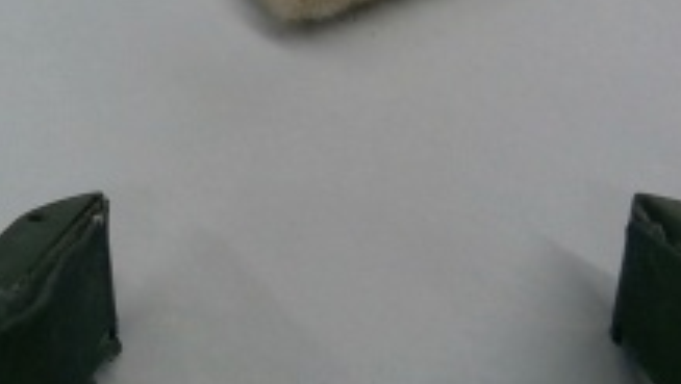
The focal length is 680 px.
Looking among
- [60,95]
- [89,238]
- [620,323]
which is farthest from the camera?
[60,95]

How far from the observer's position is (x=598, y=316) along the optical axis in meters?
0.108

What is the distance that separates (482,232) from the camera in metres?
0.114

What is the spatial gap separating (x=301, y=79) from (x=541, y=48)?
0.048m

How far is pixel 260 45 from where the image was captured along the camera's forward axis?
13.3 centimetres

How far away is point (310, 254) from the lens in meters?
0.111

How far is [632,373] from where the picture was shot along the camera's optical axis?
10.4 cm

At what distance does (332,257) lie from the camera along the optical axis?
111 millimetres

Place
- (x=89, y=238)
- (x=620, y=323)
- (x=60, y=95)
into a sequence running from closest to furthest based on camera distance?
(x=89, y=238) → (x=620, y=323) → (x=60, y=95)

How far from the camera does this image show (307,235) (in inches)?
4.44

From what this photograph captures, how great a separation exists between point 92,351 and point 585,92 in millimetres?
98

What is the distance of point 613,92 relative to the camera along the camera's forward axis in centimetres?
13.1

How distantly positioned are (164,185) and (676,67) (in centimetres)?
10.0

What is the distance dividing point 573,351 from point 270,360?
0.151 feet

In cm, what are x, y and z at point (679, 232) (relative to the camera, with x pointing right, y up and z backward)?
(4.0, -0.5, -8.2)

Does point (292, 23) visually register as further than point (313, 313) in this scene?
Yes

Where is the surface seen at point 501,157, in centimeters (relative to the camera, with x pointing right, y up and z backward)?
(2.8, 0.6, -12.2)

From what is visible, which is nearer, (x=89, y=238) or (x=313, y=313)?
(x=89, y=238)

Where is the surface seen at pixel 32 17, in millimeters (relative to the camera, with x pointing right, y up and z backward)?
(-62, 35, -134)

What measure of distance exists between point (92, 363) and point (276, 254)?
0.037 metres

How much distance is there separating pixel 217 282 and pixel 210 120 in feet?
0.105

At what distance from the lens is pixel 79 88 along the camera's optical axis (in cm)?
12.6
